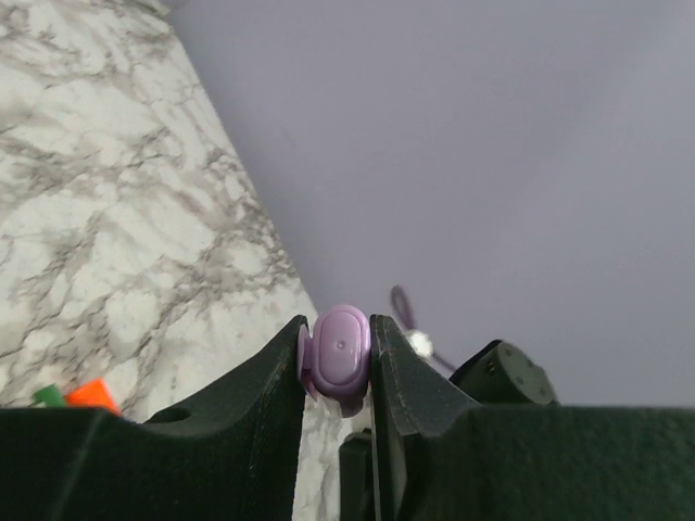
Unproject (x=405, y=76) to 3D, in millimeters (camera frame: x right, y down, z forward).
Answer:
(91, -285, 728)

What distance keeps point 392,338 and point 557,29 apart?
0.723m

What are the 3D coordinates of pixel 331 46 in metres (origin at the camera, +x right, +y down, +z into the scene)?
(-0.024, -0.336, 0.740)

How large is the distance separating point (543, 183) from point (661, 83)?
0.210m

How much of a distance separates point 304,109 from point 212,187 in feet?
0.747

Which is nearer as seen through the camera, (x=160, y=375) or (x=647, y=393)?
(x=160, y=375)

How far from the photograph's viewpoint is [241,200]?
0.703 meters

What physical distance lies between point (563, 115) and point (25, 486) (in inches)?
30.88

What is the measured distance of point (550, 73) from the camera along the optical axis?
0.688 metres

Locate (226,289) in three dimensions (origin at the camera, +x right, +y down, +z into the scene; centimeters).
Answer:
(-14.2, 3.4, 55.9)

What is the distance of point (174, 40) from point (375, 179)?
0.372 metres

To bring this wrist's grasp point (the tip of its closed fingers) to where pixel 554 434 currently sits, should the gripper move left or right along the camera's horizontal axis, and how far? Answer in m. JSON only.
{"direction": "right", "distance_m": 0.017}

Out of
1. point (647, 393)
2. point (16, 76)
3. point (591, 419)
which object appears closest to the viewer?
point (591, 419)

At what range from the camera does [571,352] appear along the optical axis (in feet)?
2.498

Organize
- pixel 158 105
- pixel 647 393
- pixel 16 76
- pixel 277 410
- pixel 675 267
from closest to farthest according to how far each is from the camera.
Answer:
pixel 277 410
pixel 16 76
pixel 158 105
pixel 675 267
pixel 647 393

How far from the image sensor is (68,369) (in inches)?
12.87

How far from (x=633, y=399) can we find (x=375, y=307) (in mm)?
455

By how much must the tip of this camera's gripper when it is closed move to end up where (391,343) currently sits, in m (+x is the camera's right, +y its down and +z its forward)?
(0.013, 0.000, -0.035)

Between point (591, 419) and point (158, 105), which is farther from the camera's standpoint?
point (158, 105)

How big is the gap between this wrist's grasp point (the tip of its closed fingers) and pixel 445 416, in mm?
79

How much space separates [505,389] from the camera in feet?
1.087

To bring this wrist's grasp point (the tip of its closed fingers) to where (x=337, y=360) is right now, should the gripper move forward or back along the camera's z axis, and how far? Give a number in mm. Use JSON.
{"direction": "back", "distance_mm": 41}

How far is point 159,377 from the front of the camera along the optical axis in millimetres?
400

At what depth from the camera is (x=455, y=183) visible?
2.449ft

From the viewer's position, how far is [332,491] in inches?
22.94

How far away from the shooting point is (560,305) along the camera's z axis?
750 millimetres

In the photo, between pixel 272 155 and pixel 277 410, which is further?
pixel 272 155
